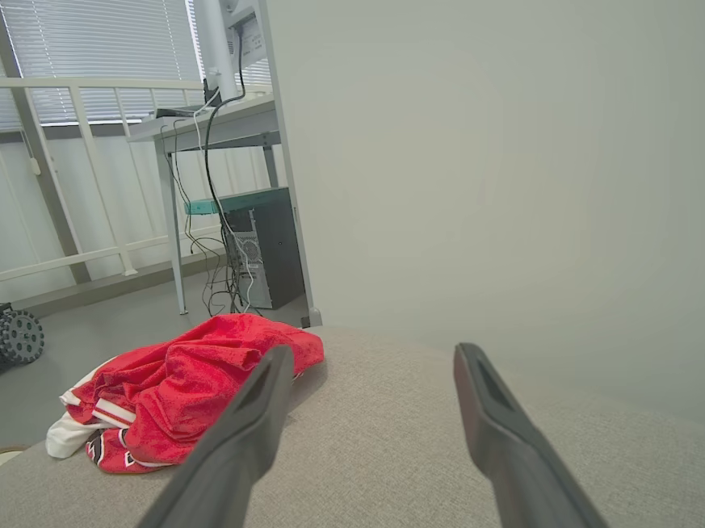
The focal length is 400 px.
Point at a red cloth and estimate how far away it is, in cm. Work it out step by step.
Pixel: (161, 391)
Opposite edges: (88, 453), (270, 320)
Size in the image = sqrt((270 - 88)**2 + (453 - 320)**2) = 225 px
True size ~ 19.9 cm
Depth = focal length * true size / size in the image = 400 * 19.9 / 225 = 35.4 cm
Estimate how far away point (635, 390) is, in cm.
59.7
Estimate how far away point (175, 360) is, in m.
0.337
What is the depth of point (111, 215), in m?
2.184
